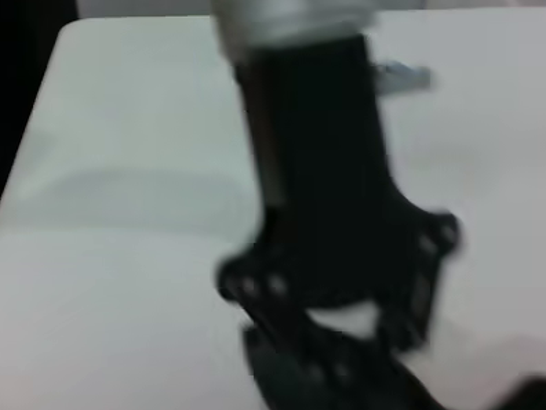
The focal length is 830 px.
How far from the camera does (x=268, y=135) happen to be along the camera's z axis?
1.072 ft

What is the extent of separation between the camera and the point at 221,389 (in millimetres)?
369

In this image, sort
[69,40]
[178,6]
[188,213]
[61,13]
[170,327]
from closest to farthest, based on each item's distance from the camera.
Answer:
[170,327], [188,213], [69,40], [61,13], [178,6]

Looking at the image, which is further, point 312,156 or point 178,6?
point 178,6

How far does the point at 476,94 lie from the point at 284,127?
305mm

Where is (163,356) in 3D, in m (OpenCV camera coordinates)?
(-0.050, 0.070, 0.383)

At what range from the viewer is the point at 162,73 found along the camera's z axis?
0.607m

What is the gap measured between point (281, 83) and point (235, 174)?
18.7 centimetres

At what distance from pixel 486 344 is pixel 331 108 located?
14.5cm

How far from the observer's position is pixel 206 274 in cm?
43.0

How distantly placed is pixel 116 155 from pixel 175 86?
0.097m

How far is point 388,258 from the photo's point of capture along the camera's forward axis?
0.333 m

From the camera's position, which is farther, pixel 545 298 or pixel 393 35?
pixel 393 35

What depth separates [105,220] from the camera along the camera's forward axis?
0.463 metres

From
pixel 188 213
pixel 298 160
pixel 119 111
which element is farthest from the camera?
pixel 119 111

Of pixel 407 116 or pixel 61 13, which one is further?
pixel 61 13

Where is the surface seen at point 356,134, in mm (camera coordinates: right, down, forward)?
(33, -28, 329)

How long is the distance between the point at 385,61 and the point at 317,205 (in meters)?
0.326

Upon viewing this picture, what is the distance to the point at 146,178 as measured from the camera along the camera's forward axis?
497 mm

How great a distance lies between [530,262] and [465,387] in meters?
0.099

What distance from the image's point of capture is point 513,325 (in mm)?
408

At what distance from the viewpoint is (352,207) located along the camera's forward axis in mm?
330

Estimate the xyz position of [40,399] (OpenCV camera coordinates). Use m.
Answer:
(-0.100, 0.084, 0.360)
